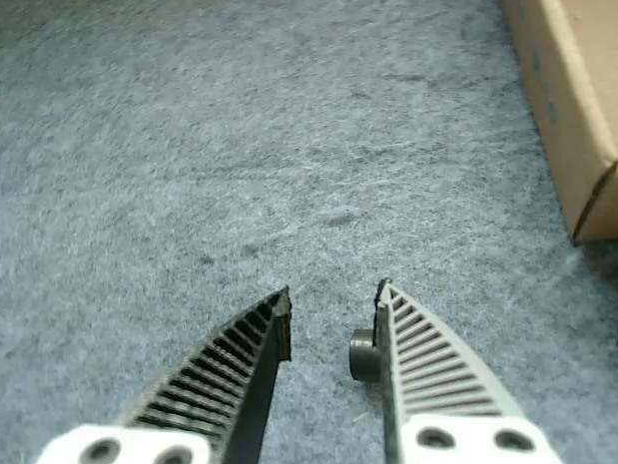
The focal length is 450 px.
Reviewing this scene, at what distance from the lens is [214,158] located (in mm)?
234

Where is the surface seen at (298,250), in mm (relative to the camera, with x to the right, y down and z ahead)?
(-4, 8, 194)

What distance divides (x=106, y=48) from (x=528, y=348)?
1.028 ft

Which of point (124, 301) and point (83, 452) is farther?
point (124, 301)

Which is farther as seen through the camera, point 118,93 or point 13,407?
point 118,93

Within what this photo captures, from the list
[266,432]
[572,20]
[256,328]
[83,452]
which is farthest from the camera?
[572,20]

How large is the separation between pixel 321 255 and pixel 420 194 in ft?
0.157

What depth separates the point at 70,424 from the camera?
0.196m

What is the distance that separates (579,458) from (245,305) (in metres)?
0.127

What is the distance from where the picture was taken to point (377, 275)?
17.8cm

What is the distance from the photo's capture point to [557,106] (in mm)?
145

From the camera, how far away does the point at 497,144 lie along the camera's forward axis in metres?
0.184

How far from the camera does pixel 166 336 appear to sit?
19.9cm

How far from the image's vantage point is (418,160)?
0.193 m

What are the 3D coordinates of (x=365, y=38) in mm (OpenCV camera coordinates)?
(29, -99, 233)

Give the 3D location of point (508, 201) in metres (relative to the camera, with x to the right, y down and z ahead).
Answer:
(0.076, -0.011, 0.172)

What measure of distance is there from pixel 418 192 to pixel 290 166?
6.2cm

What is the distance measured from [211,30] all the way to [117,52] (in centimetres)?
7.3

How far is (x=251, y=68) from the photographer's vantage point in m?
0.253

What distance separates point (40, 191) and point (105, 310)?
0.104 metres

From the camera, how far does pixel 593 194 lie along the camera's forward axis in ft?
0.418

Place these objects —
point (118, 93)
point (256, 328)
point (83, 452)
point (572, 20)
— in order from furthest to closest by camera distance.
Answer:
1. point (118, 93)
2. point (572, 20)
3. point (256, 328)
4. point (83, 452)

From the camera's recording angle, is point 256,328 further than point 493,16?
No
